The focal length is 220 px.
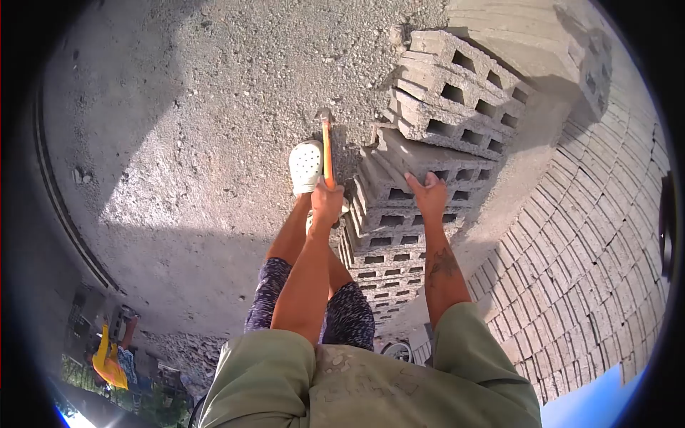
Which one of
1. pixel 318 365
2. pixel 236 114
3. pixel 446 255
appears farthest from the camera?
pixel 236 114

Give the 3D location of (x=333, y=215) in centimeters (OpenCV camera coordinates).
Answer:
(-1.7, -2.4, 47.6)

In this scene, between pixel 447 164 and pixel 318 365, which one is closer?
pixel 318 365

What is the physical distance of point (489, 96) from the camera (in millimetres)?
402

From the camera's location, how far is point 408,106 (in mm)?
475

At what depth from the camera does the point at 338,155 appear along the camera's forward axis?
71.9 centimetres

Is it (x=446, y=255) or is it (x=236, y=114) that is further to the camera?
(x=236, y=114)

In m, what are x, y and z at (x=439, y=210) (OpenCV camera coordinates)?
(0.216, -0.036, 0.451)

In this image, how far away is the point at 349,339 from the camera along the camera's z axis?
46.8 cm

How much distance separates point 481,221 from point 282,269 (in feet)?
3.684

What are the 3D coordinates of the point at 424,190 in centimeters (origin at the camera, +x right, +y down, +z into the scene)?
(18.8, -8.1, 46.6)

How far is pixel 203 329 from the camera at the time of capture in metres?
1.661

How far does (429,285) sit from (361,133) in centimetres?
51.6

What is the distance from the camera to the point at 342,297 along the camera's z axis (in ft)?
1.832

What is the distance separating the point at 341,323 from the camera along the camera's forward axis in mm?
510

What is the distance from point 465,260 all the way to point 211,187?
152.1cm

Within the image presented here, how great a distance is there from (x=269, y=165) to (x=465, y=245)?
1.182 m

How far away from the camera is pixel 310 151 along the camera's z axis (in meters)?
0.640

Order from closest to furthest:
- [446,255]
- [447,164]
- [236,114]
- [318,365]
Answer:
[318,365]
[446,255]
[447,164]
[236,114]

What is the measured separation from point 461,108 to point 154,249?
1514 millimetres

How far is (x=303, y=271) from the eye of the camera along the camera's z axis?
367 millimetres

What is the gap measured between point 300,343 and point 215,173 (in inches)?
27.57
